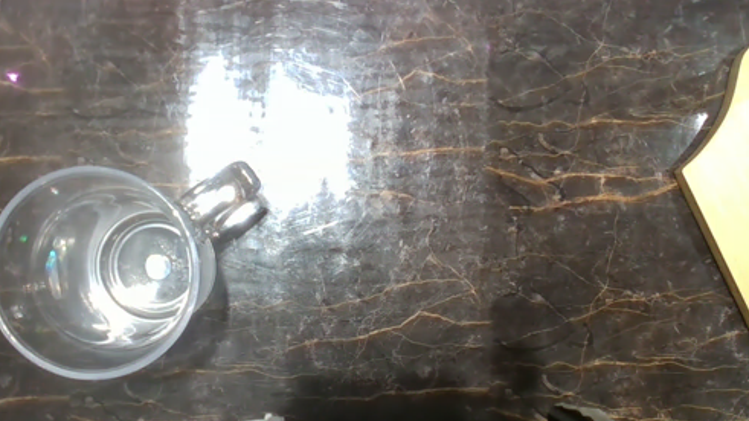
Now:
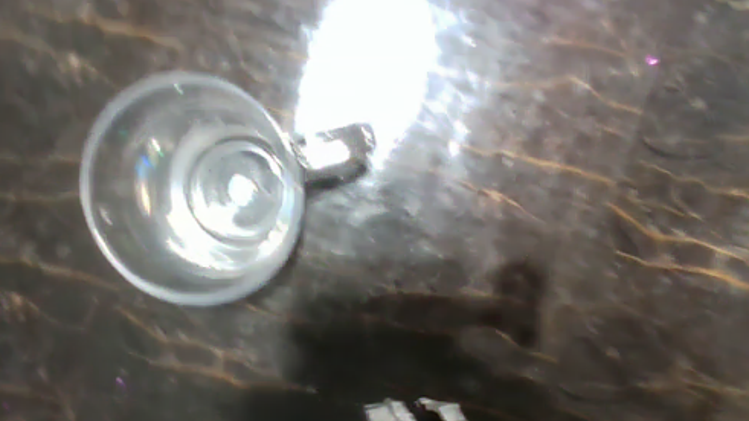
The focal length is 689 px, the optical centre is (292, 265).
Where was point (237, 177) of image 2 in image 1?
[151, 257]
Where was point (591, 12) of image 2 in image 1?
[413, 10]
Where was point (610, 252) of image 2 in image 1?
[504, 209]
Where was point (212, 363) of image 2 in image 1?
out of view
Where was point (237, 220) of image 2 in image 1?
[160, 294]
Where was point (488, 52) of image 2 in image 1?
[336, 74]
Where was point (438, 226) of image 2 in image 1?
[345, 238]
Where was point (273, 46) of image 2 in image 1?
[144, 129]
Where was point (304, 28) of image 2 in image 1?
[168, 105]
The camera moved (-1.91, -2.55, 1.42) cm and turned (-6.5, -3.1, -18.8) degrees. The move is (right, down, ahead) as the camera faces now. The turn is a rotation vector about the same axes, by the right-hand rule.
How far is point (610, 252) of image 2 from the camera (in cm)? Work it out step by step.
Match in image 1: (504, 209)
Lens distortion: small
Without the rotation = (504, 209) rotated by (6.5, 3.1, 18.8) degrees = (567, 209)
Disparity in x = 567 - 610 = -43 px
Pixels from centre = 567 - 292 = 275 px
Depth = (focal length · move right - pixels from centre · move ahead) / disparity = (689 · (-1.91) - 275 · 1.42) / (-43) = (-1315.99 - 390.5) / (-43) = -1706.49 / (-43) = 39.7 cm
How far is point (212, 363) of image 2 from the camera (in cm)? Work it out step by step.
Match in image 1: out of view, so can't triangulate
Depth by eye ≈ 42.4 cm
